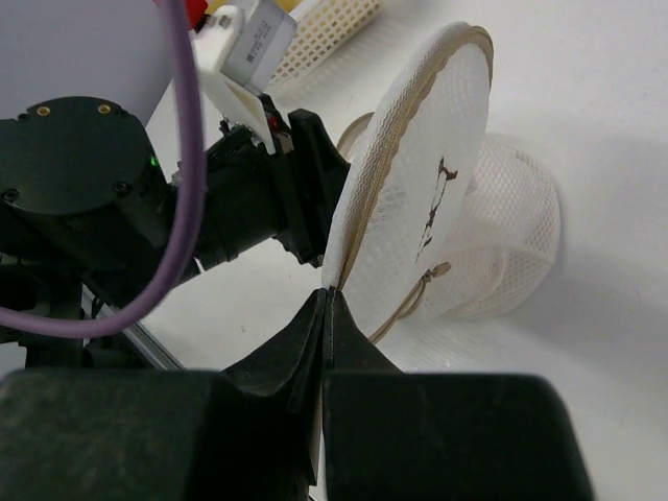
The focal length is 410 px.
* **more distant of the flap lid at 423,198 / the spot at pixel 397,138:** the flap lid at 423,198
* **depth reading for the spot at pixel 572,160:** 35.5 centimeters
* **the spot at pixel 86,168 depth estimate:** 15.2 centimeters
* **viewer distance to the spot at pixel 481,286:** 34.5 centimeters
